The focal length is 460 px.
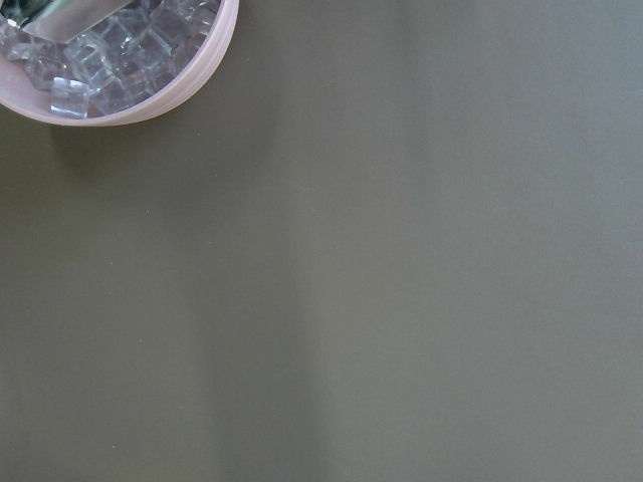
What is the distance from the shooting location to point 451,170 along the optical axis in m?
0.35

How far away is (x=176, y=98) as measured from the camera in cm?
30.5

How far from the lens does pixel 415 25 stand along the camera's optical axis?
34.7cm

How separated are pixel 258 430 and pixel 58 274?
0.694 ft

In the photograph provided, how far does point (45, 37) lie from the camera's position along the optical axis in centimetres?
30.4

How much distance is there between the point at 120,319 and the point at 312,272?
0.547 feet

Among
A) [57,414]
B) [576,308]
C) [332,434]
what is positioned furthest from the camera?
[57,414]

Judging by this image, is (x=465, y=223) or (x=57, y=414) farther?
(x=57, y=414)

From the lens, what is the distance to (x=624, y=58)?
0.33 m

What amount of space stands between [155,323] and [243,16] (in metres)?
0.26

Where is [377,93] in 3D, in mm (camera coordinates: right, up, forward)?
(41, 111, 353)

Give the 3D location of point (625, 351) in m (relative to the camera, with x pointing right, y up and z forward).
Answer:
(0.221, -0.082, 0.339)

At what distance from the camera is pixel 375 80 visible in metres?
0.35

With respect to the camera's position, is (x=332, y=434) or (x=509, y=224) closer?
(x=509, y=224)

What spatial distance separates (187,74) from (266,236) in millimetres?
136

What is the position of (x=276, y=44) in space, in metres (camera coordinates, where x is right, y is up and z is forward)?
(-0.036, 0.151, 0.360)

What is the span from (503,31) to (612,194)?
0.467 feet

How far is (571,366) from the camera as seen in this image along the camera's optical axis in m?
0.34

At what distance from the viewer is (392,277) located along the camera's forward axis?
1.170 feet

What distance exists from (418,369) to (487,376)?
52mm

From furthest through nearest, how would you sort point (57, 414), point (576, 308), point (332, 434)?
point (57, 414) > point (332, 434) > point (576, 308)

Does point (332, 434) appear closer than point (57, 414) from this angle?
Yes

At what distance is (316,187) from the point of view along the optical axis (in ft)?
1.19
